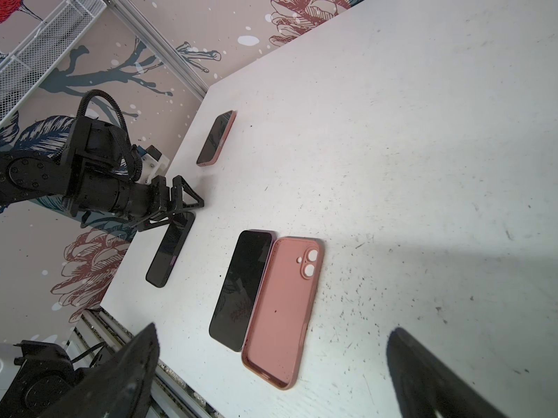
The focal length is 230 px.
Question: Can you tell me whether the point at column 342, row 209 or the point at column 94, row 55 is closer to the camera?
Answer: Looks like the point at column 342, row 209.

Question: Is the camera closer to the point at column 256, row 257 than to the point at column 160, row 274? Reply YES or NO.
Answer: YES

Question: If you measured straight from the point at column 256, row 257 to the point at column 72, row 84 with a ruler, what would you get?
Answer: About 25.9 inches.

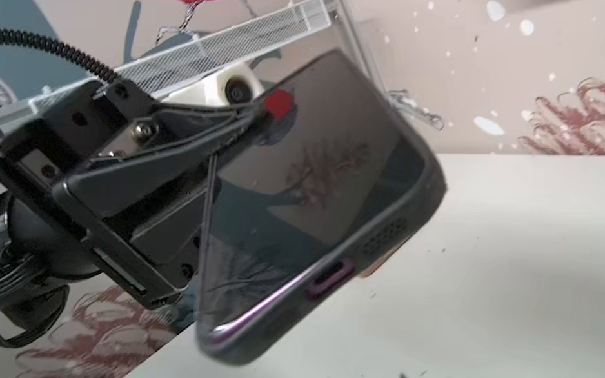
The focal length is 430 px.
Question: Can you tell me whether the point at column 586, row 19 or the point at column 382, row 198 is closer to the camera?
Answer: Looks like the point at column 382, row 198.

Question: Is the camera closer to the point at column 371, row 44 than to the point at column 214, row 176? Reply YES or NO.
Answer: NO

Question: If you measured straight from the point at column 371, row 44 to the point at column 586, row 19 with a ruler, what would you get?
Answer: About 18.6 inches.

